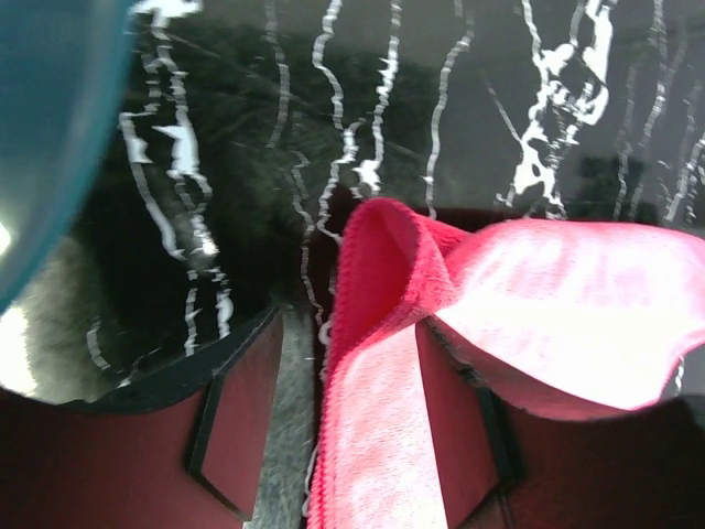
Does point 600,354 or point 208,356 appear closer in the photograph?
point 208,356

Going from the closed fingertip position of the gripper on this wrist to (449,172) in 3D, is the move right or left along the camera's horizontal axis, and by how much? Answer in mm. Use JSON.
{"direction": "right", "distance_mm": 42}

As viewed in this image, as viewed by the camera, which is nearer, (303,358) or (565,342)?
(303,358)

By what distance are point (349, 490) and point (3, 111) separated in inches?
7.15

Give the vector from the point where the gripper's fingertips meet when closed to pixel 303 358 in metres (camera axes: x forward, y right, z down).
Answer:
(0.019, -0.018, 0.016)

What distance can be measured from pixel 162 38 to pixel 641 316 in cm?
27.2

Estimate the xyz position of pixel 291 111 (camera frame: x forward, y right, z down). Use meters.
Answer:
(0.140, -0.021, -0.051)

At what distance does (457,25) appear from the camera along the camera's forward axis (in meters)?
0.162

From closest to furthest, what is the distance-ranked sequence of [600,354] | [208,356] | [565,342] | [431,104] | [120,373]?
[208,356] < [120,373] < [431,104] < [565,342] < [600,354]

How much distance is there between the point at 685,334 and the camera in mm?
282

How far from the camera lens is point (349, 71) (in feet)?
0.480

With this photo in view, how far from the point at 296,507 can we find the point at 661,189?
278 mm

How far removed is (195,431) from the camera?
68 mm

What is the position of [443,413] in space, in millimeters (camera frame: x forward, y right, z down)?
(102, 21, 35)

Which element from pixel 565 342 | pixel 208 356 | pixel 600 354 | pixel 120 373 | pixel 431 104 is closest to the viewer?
pixel 208 356

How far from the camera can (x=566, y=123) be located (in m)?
0.207

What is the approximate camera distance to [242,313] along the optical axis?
5.93 inches

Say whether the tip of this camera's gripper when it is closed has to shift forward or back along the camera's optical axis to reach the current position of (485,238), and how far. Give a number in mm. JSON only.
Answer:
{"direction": "forward", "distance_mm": 20}

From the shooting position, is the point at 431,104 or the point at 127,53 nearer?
the point at 127,53

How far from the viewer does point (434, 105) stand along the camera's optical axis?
0.547 ft

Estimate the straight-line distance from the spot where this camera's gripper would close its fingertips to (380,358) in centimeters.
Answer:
3.8

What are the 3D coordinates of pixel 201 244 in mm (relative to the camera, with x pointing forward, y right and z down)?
(137, -49, -8)

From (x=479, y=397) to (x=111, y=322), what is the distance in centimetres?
11.1

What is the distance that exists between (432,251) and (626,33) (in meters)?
0.170

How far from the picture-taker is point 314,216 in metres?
0.154

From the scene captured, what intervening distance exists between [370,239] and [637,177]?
187 mm

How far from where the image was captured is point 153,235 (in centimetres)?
13.0
